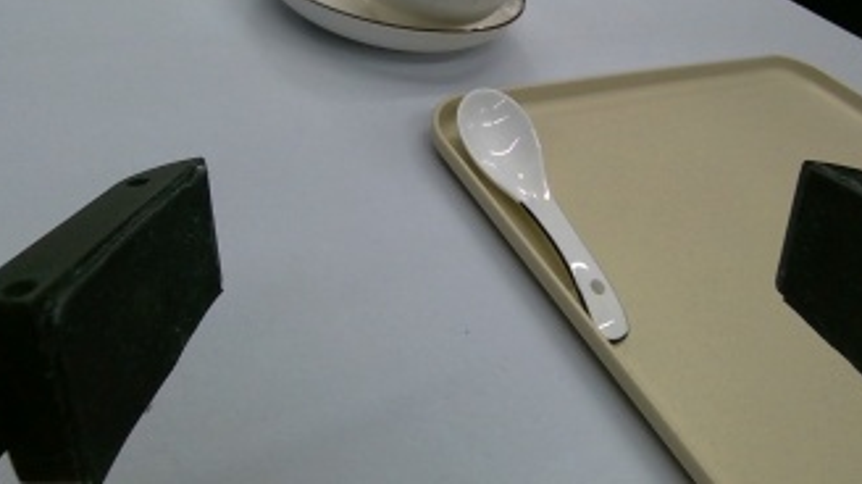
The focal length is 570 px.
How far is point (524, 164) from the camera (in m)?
0.272
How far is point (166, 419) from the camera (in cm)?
16.5
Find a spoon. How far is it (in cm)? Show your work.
Location: (532, 185)
Endpoints: (472, 94), (624, 337)
Apparent span = √((624 − 472)² + (337 − 94)²) = 287 px
True span ≈ 13.2 cm
Depth = focal length × true span ÷ apparent span = 570 × 13.2 ÷ 287 = 26.2 cm
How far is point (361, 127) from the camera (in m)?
0.287
